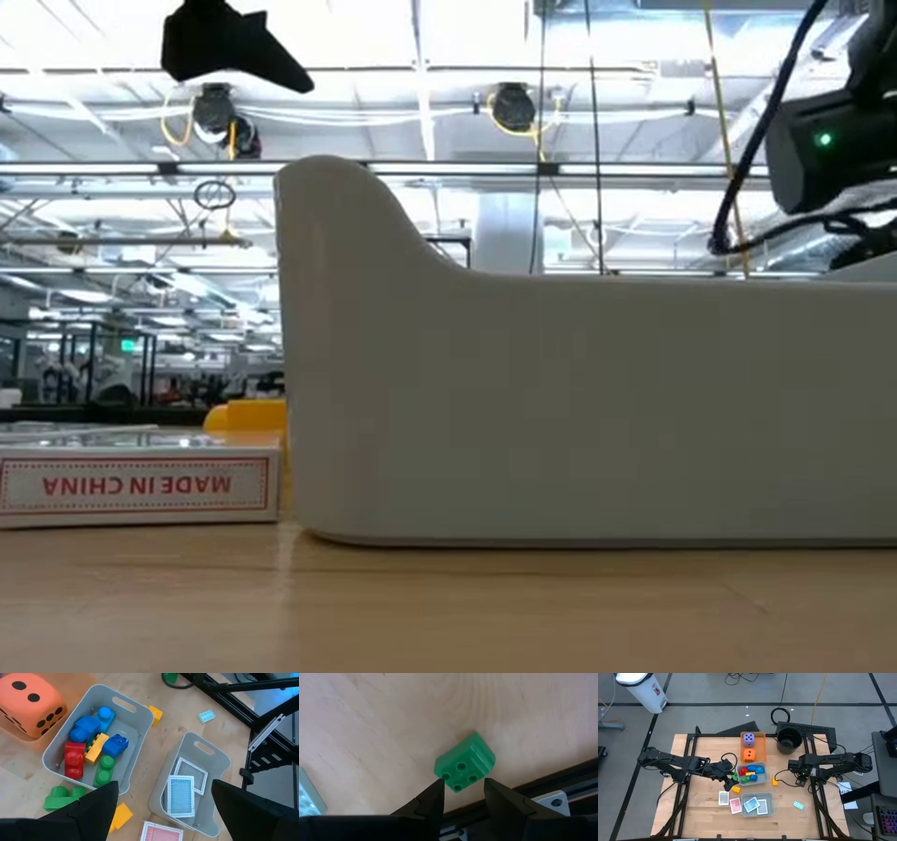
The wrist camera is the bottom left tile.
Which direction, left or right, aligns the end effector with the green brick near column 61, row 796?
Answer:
Left, no doubt.
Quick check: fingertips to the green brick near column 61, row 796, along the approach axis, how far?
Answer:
That'd be 0.121 m.
